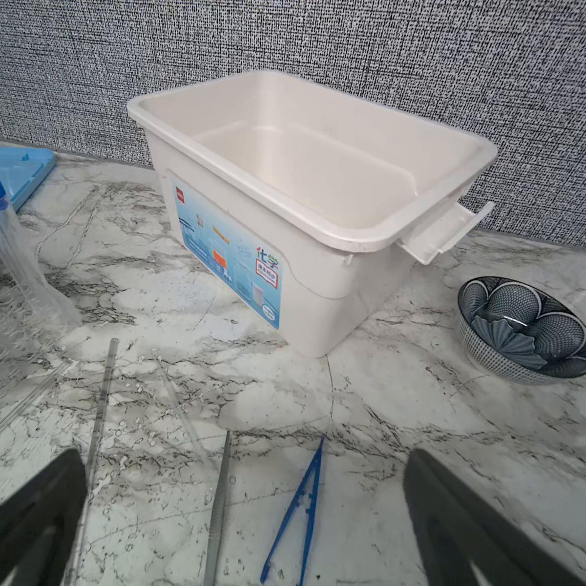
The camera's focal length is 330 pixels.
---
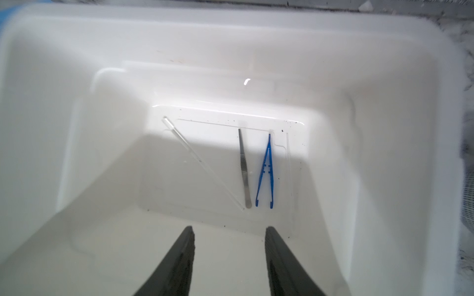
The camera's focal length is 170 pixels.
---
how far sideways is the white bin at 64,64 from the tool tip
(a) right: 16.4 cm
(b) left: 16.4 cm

b

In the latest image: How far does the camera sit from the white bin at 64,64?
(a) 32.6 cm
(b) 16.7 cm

b

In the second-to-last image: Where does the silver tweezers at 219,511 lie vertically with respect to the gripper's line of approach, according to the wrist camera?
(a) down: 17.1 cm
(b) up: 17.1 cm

a

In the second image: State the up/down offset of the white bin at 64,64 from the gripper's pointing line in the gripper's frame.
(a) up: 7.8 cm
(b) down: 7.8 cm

a

